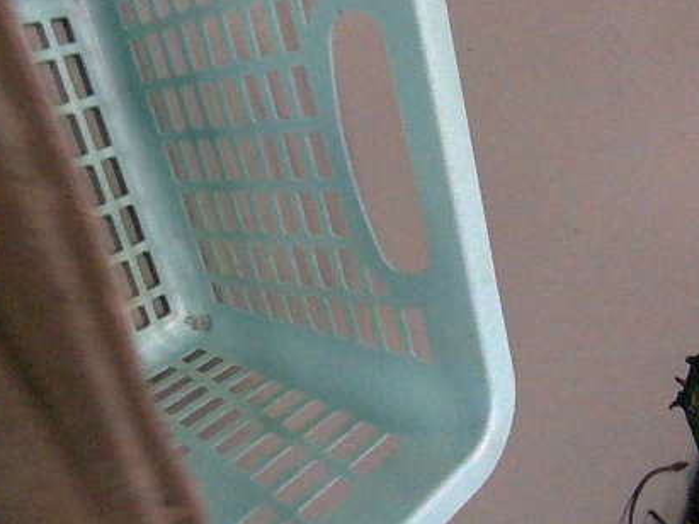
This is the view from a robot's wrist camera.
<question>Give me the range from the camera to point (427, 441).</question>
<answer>approx. 30.5 centimeters</answer>
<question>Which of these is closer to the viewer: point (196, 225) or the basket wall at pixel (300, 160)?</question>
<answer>the basket wall at pixel (300, 160)</answer>
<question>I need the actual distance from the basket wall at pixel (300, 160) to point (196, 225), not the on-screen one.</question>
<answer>approx. 9.9 centimeters</answer>
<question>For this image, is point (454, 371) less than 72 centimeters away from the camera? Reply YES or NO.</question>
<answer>YES</answer>
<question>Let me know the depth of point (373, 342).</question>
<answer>approx. 33.1 centimeters</answer>
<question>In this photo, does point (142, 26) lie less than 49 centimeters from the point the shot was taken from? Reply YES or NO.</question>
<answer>YES</answer>
